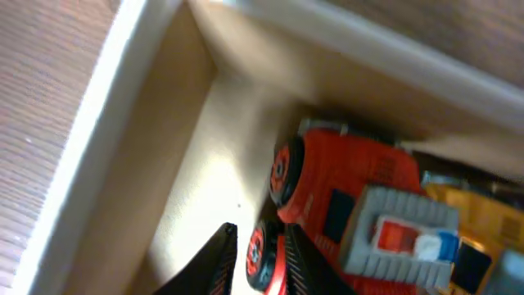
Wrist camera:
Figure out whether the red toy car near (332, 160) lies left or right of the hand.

Right.

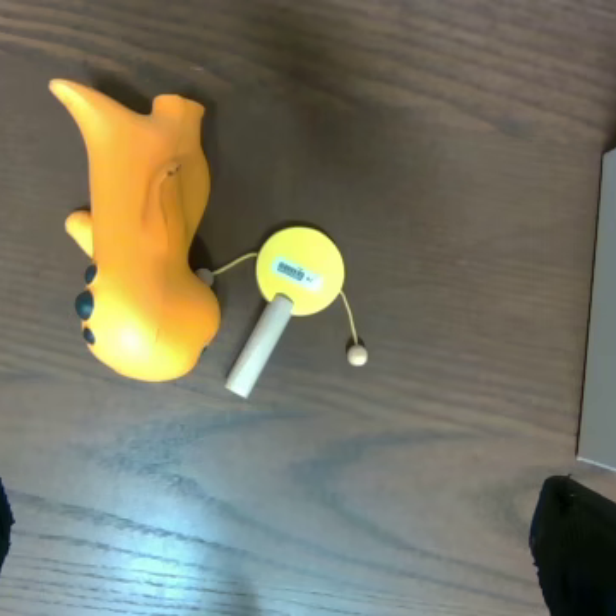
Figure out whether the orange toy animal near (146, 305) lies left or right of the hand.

Left.

